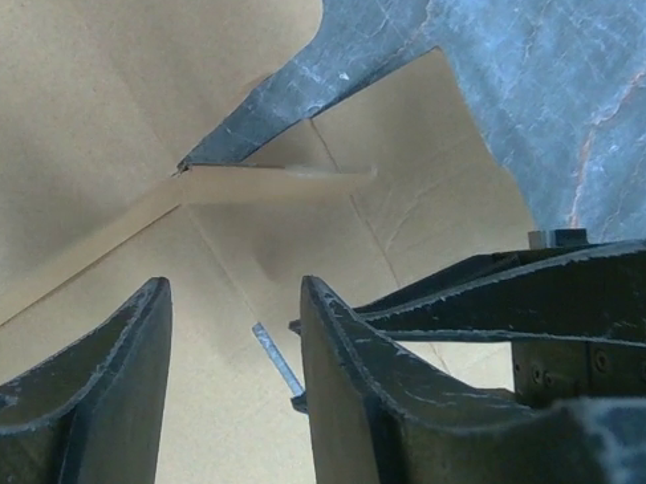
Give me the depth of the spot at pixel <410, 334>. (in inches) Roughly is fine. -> 7 inches
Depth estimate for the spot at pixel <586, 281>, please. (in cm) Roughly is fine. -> 14 centimetres
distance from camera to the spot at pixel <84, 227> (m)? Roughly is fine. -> 0.15 metres
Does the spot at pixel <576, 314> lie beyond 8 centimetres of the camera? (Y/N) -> Y
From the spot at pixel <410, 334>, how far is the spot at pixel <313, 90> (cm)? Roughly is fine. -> 11 centimetres
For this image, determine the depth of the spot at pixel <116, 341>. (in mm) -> 94 millimetres
